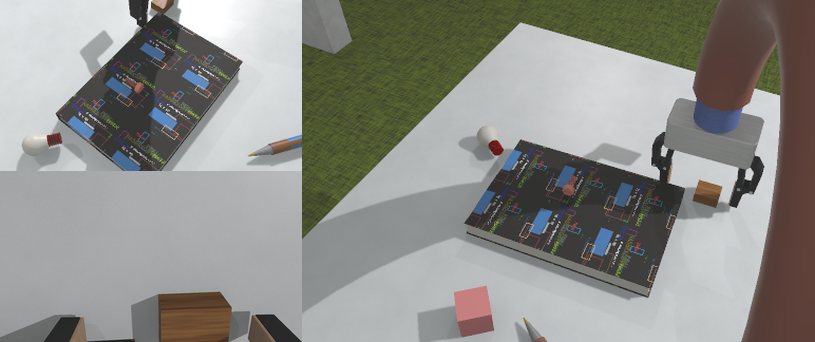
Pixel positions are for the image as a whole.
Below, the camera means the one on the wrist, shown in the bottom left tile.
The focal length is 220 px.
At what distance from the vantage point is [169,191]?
9.9 centimetres

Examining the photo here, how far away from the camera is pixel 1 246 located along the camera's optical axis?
103mm

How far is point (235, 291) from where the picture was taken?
0.379 ft

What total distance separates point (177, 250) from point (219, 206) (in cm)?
2.8

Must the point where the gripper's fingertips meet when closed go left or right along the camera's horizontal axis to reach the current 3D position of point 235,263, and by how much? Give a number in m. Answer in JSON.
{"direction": "right", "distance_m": 0.034}

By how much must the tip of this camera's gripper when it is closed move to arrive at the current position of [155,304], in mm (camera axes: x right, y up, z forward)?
(-6, 11, 4)

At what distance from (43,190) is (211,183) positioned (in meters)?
0.074

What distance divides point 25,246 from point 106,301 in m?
0.047

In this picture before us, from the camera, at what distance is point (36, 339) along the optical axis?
0.119m

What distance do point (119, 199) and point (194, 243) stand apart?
0.040m

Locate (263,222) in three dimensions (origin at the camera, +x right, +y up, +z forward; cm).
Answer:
(5.3, 1.6, 10.5)

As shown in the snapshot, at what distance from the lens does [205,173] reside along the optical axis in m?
0.097

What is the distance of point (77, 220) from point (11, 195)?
0.029 meters

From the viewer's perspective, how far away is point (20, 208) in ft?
0.321

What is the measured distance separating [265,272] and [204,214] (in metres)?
0.045

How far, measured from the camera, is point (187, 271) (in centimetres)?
11.1

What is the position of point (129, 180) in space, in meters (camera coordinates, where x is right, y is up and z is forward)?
(-0.009, 0.033, 0.096)

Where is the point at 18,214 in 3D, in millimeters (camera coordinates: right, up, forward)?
(-58, 19, 99)

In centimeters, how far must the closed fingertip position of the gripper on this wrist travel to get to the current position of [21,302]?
7.5

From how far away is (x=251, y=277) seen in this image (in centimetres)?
11.3

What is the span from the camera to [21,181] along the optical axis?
3.73 inches
